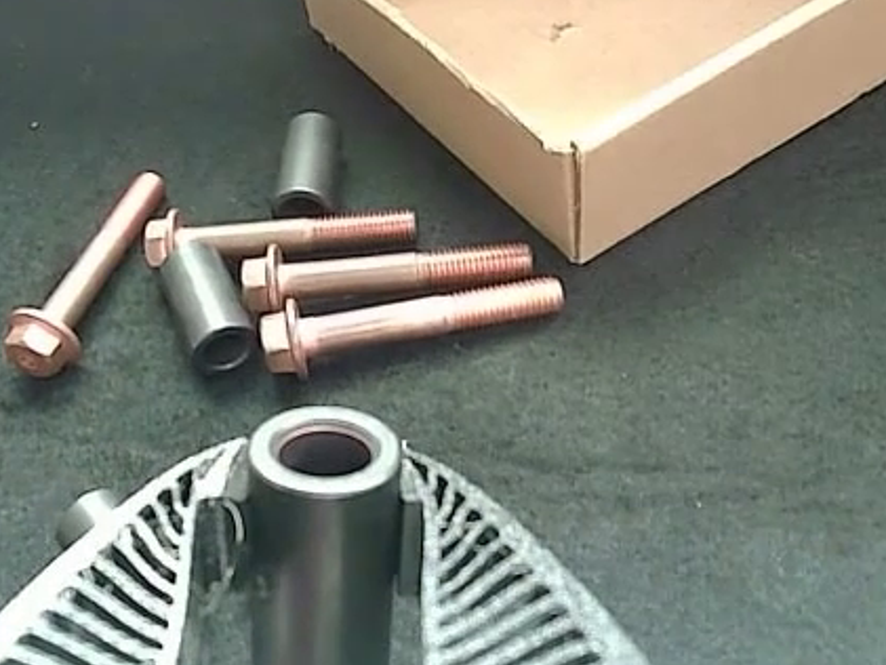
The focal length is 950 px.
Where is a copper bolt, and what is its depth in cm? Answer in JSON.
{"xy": [293, 339], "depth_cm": 23.9}
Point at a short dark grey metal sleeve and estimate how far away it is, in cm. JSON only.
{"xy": [213, 323], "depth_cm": 24.5}
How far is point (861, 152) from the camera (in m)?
0.26
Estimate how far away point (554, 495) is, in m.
0.22
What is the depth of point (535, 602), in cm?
10.0
